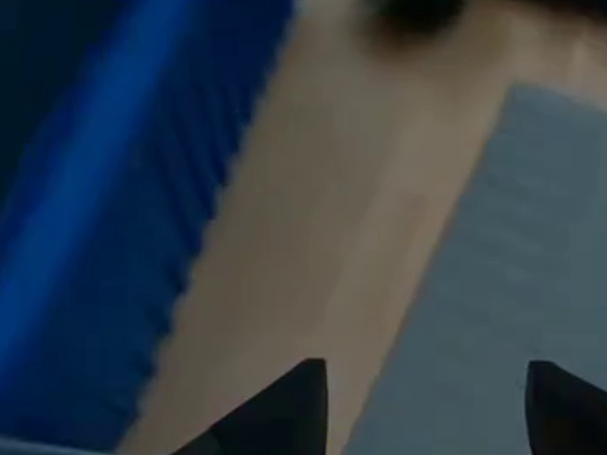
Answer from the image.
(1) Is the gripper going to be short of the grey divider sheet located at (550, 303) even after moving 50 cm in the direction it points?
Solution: Nope.
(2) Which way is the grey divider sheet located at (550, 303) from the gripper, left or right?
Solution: Looks like right.
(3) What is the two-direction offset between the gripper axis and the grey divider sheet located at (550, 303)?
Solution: Move 11.8 cm right and 9.9 cm down.
